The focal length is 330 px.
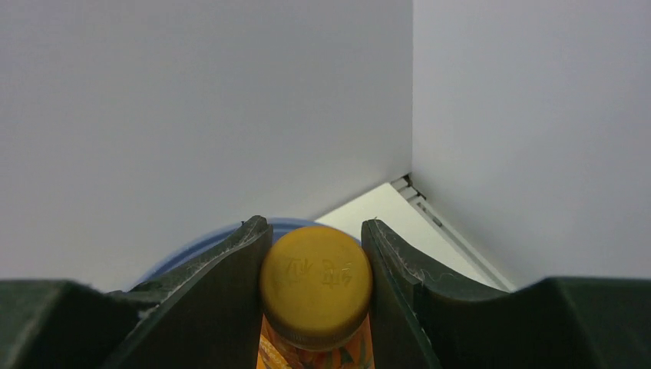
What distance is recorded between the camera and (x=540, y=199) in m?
0.405

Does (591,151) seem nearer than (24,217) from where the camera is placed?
Yes

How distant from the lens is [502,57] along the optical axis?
37.0 cm

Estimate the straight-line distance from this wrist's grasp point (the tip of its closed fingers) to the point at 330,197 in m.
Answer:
0.468

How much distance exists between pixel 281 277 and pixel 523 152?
395 millimetres

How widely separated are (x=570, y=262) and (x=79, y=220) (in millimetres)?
615

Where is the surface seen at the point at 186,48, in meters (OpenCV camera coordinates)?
(-0.149, -0.148, 0.361)

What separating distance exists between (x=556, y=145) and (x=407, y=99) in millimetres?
250

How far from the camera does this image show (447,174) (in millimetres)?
561

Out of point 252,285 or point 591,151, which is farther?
point 591,151

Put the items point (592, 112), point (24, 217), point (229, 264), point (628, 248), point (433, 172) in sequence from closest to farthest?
1. point (229, 264)
2. point (592, 112)
3. point (628, 248)
4. point (24, 217)
5. point (433, 172)

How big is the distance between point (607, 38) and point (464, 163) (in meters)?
0.252

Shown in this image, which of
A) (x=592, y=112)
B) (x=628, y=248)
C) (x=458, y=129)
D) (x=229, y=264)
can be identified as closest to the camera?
(x=229, y=264)

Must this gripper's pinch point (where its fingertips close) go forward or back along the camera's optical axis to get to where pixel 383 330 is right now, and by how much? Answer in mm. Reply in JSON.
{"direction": "back", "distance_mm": 49}

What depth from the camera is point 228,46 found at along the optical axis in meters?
0.380

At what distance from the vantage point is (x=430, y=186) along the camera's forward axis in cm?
63.0

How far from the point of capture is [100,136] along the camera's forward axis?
0.374 meters

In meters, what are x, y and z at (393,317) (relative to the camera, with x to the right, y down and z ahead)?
(0.018, 0.035, 0.087)

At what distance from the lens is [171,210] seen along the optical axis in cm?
47.7

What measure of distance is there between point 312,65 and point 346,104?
0.290 ft

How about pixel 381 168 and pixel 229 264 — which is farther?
pixel 381 168

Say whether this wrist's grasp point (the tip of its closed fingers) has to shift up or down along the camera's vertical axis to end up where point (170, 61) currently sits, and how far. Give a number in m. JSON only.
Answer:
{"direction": "up", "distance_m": 0.151}

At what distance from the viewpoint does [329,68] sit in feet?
1.496

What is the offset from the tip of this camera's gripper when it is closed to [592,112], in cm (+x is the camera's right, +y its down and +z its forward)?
(25.4, -8.5, 15.7)

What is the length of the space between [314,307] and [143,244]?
47.7 centimetres

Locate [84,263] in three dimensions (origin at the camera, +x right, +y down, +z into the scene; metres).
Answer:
(-0.335, 0.111, 0.462)

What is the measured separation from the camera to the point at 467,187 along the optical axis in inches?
20.78
